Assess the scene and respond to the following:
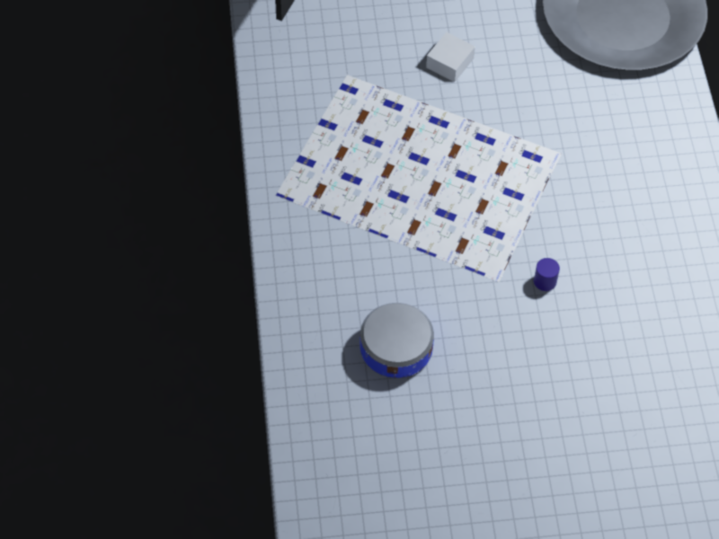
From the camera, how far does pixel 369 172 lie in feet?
6.71

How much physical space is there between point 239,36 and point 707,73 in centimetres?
134.9

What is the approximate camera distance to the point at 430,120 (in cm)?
208.9

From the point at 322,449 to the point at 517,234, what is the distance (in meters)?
0.37

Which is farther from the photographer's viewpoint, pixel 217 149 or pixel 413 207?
pixel 217 149

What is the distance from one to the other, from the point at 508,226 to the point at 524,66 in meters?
0.26

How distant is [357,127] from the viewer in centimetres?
208.2

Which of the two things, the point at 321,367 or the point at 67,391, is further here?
the point at 67,391

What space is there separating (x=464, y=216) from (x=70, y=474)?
3.388ft

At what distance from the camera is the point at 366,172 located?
6.710 feet

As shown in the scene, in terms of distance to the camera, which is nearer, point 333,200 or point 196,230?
point 333,200

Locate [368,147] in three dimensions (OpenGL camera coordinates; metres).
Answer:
(0.012, 0.153, -2.065)

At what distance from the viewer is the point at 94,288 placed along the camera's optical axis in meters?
2.93

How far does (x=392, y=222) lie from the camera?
2.00 meters

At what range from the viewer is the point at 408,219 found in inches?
79.04

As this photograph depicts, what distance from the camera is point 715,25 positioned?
328.0 centimetres

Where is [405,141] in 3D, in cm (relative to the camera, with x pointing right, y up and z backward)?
(5.8, 16.1, -207.1)
